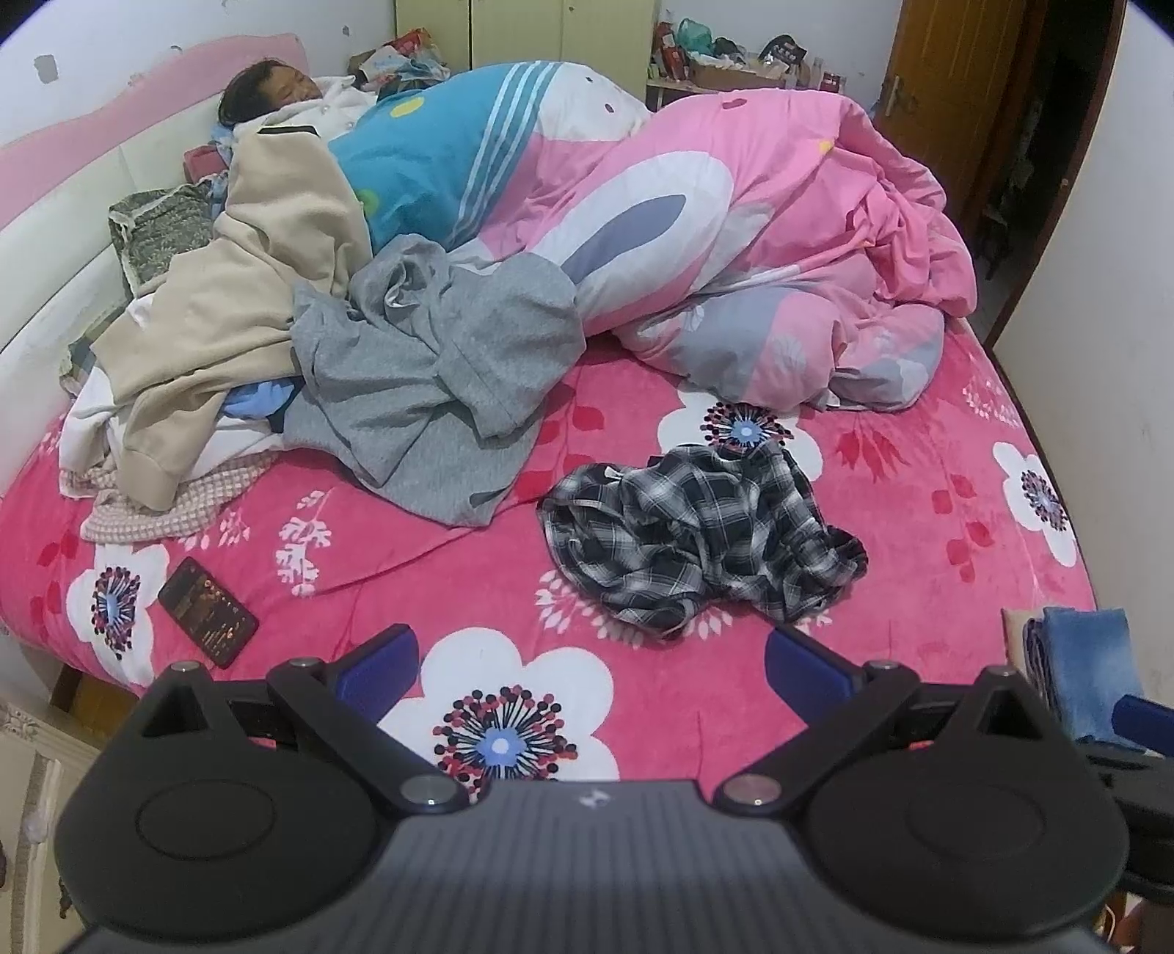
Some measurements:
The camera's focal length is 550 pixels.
### If the camera wanted to lean toward the dark phone, which way would it lean, right or left?
A) left B) right
A

### If a sorter got both items wrong, which would it have put in the 'large' bin: the dark phone or the crumpled black-and-white plaid shirt near column 705, row 536?
A) the crumpled black-and-white plaid shirt B) the dark phone
B

### Which side should I shove the dark phone from, left or right, so it slides out of the frame across the more distant side edge?
A) right B) left
B

